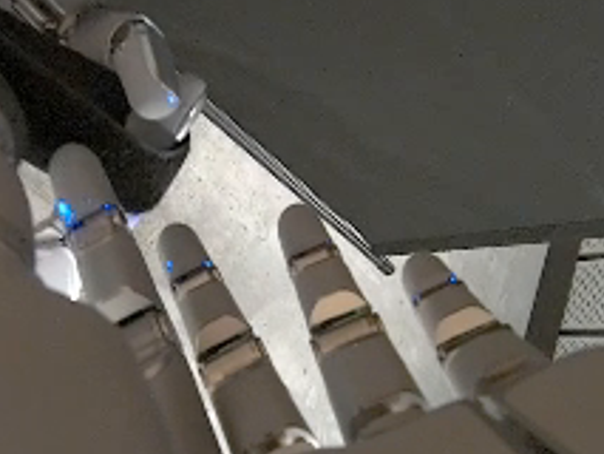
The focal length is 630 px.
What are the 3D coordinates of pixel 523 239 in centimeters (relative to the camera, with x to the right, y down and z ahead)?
(28.5, 2.1, 89.2)

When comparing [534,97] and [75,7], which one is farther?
[534,97]

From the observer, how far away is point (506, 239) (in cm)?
91.1

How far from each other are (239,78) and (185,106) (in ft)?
2.229

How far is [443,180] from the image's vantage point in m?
0.856

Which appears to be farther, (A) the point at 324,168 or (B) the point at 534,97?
(A) the point at 324,168

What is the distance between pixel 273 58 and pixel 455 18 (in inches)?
9.14

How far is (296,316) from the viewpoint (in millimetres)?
1108

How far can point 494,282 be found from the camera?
153.2 centimetres

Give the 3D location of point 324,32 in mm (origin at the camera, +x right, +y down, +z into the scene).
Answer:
(18, -191, 725)

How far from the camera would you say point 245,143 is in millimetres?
972

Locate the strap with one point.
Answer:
(12, 15)

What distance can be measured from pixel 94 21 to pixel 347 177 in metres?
0.759

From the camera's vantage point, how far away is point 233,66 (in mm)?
839

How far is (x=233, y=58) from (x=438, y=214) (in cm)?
34.6

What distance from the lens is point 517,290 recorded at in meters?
1.595

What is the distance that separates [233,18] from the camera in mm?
762
